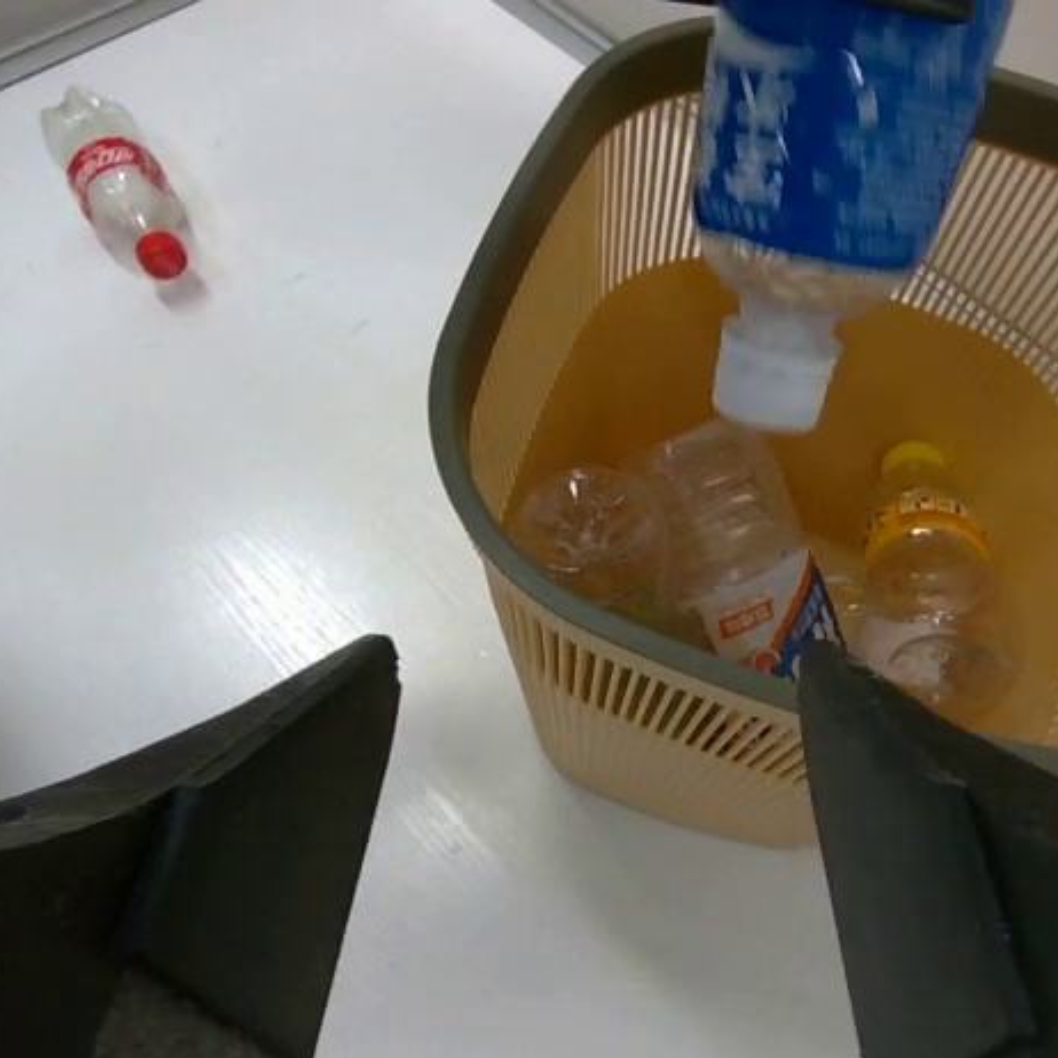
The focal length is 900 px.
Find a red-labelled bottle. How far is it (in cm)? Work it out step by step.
Position in the image: (113, 177)
Opposite edges: (80, 209), (162, 162)
Span in pixels = sqrt((162 - 80)^2 + (209 - 162)^2) = 95 px
Real span: about 6.2 cm
Depth = focal length * real span / span in pixels = 900 * 6.2 / 95 = 58.7 cm
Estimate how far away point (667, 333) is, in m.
0.430
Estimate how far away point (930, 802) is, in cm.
8.5
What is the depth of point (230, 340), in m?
0.606
